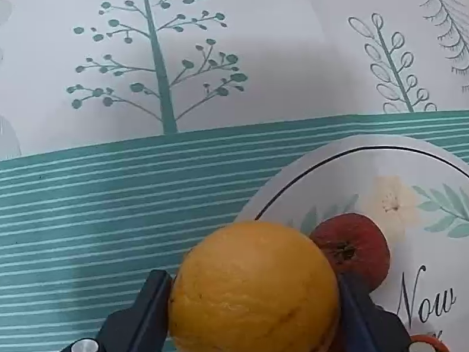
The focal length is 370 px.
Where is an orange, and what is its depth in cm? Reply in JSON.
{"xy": [253, 303], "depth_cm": 9.3}
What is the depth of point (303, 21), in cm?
18.6
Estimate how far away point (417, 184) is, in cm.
17.0
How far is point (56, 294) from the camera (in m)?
0.126
